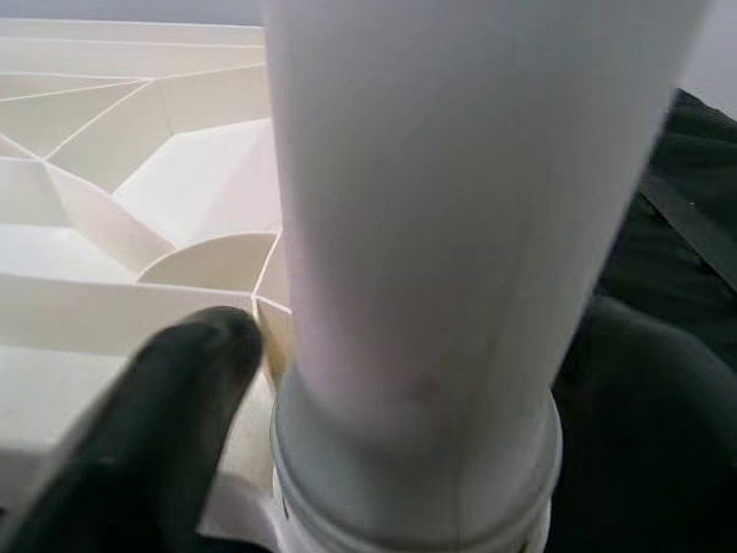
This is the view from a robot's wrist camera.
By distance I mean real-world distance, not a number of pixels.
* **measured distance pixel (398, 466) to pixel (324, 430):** 0.011 m
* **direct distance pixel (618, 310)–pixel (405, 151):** 0.052 m
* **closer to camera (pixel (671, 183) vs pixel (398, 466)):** pixel (398, 466)
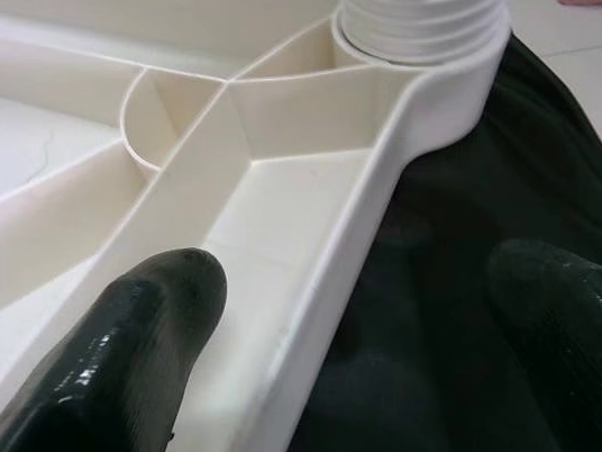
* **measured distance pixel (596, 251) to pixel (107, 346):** 0.137 m
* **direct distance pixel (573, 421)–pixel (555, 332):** 0.013 m
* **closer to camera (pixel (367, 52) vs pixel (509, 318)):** pixel (509, 318)
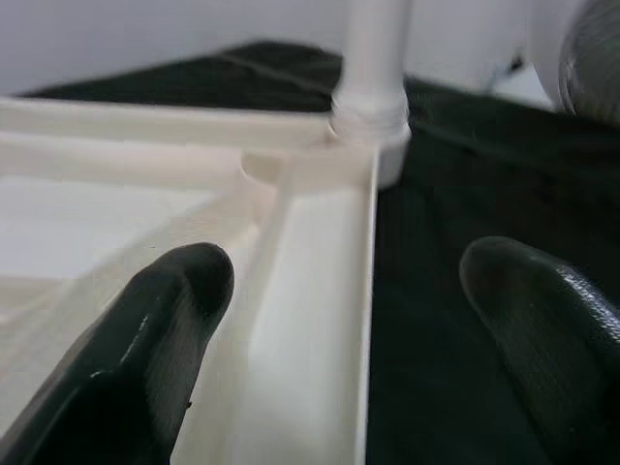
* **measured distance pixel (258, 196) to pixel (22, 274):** 0.128 m
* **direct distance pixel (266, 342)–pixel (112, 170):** 0.166 m
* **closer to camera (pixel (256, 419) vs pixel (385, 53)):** pixel (256, 419)
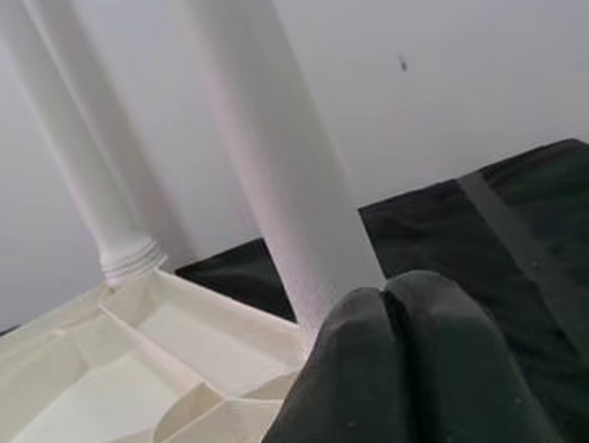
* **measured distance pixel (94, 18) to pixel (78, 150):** 0.124 m
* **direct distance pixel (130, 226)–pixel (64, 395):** 0.144 m
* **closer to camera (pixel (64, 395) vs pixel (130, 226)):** pixel (64, 395)
